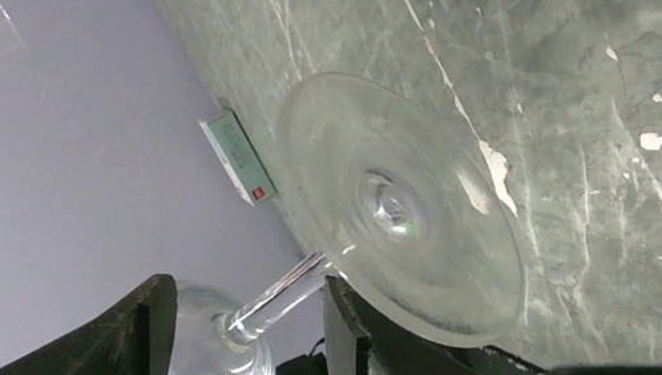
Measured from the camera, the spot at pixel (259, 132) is 0.594 m away.
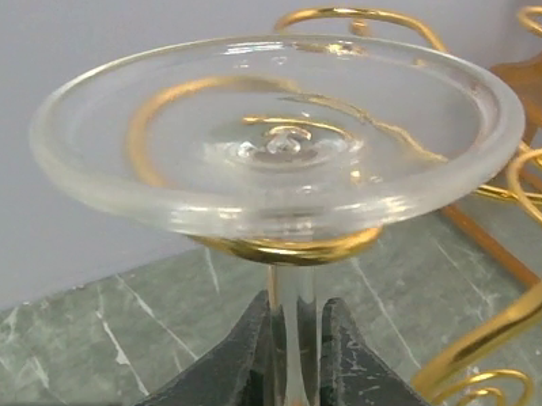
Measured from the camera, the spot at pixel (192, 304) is 0.530 m away.
